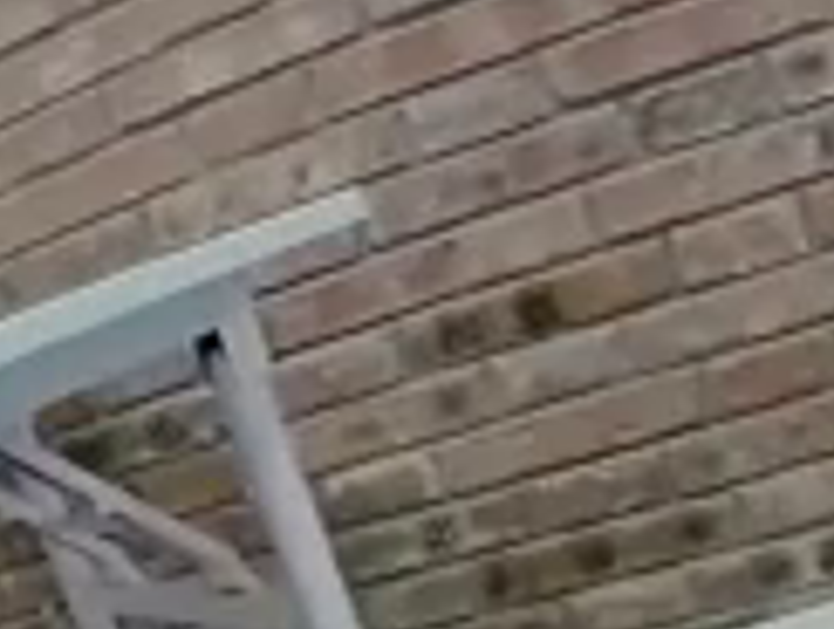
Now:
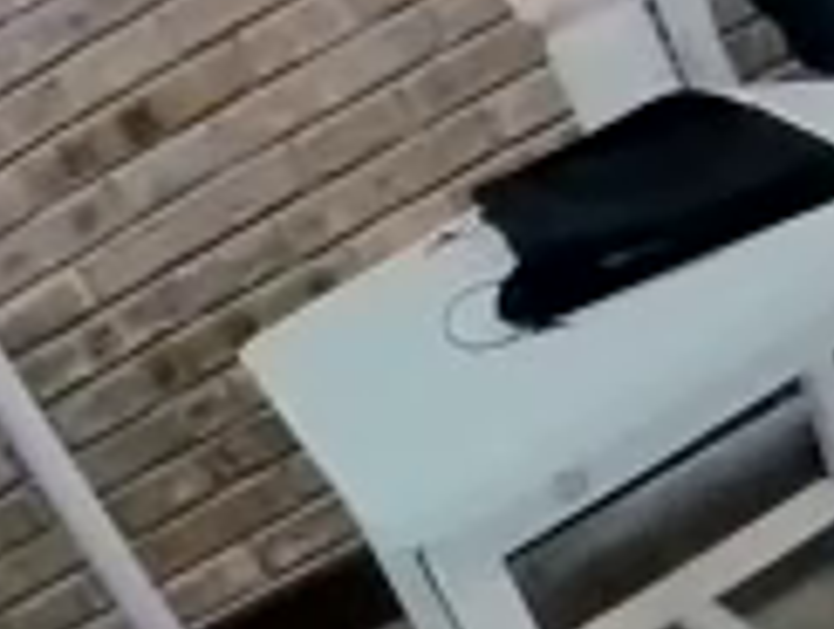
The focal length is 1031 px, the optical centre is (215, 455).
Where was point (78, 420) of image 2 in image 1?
[389, 611]
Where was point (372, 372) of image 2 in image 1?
out of view
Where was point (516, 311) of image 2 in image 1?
out of view
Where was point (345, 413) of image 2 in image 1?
out of view
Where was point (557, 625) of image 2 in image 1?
out of view
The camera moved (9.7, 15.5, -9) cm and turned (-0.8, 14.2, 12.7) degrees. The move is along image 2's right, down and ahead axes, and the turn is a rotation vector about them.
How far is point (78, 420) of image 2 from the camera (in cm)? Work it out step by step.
Match in image 1: (389, 611)
Lens distortion: small
With the camera's turn undone = (389, 611) rotated by (0.8, -14.2, -12.7) degrees = (162, 581)
Shift in y = 581 - 420 = 161 px
Pixels from centre = 581 - 455 = 126 px
Depth = (focal length × move down - pixels from centre × move ahead) / shift = (1031 × 15.5 - 126 × (-9)) / 161 = (15980.5 - (-1134)) / 161 = 17114.5 / 161 = 106.3 cm
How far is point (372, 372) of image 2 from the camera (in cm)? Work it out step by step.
Match in image 1: out of view, so can't triangulate
Depth by eye ≈ 51.5 cm
